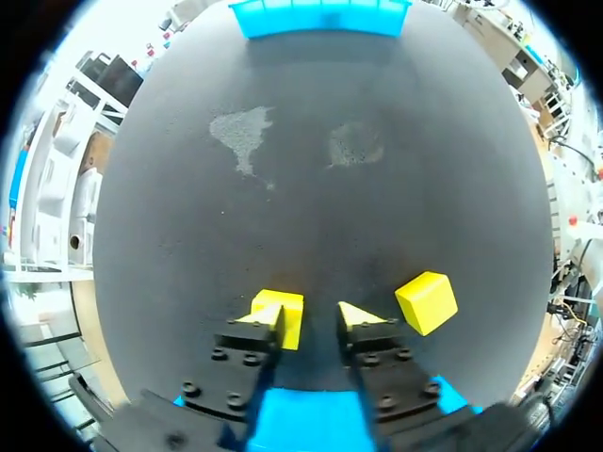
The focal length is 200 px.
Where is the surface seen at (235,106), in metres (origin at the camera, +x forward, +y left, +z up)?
(0.154, 0.072, 0.118)

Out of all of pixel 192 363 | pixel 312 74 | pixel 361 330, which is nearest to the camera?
pixel 361 330

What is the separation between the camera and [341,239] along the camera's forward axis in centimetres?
13.6

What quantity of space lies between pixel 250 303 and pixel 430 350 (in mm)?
154

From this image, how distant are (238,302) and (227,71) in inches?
9.77

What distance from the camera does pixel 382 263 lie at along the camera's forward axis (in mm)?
133

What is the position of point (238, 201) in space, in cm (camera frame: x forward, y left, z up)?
(14.3, 5.5, 2.1)

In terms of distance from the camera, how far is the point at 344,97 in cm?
14.8

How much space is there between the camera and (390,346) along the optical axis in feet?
0.22

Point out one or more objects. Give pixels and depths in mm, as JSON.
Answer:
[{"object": "yellow cube", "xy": [289, 314], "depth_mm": 108}]

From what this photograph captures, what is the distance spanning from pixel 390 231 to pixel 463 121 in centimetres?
15.7

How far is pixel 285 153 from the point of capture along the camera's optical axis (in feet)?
0.48

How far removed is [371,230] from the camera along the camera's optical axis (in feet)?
0.45

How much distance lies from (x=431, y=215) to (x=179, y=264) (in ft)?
0.69

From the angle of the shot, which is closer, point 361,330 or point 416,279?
point 361,330

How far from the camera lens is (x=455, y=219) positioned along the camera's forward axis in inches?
5.21

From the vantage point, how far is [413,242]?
0.13 m

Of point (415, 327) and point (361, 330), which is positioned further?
point (415, 327)
